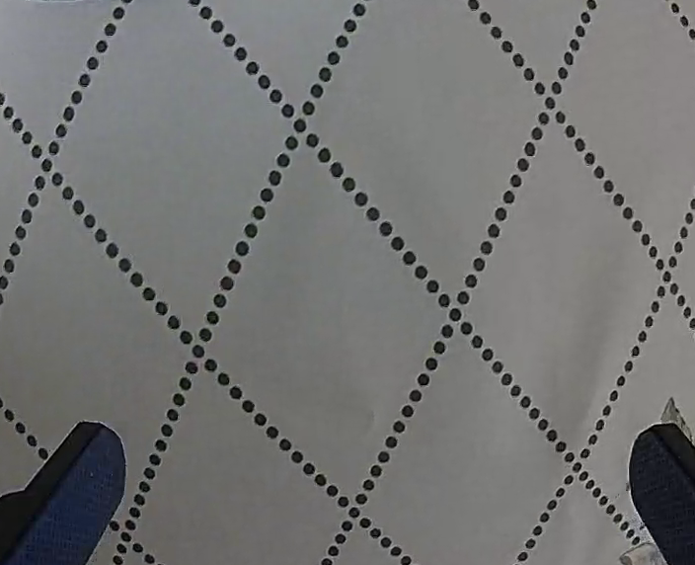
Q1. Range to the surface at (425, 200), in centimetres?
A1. Maybe 16.4 centimetres.

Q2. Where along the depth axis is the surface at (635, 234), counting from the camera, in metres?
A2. Somewhere near 0.172 metres.

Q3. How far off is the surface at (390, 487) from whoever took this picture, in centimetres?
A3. Close to 17.6 centimetres.

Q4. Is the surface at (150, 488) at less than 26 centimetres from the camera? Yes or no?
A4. Yes

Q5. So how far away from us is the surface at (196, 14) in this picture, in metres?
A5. 0.150 metres or so.

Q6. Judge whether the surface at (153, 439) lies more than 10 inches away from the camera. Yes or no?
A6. No

